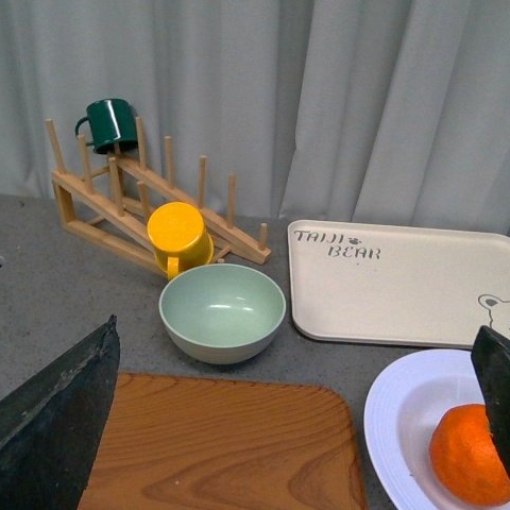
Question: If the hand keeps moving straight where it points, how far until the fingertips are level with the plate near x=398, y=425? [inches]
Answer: 7.1in

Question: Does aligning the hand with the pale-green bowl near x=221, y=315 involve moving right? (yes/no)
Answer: No

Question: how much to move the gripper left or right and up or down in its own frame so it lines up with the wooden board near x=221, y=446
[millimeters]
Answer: 38mm left / 258mm down

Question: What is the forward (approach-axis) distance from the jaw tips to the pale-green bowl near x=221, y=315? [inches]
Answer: 13.2in

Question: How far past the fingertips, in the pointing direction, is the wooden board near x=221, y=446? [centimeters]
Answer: 16.0cm

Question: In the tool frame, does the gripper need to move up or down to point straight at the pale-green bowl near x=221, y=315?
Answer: Down

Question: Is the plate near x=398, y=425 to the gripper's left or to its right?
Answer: Right

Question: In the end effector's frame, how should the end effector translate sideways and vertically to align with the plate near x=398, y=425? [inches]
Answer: 4.9in right / 10.1in down

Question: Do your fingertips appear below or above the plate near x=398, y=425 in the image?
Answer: Above

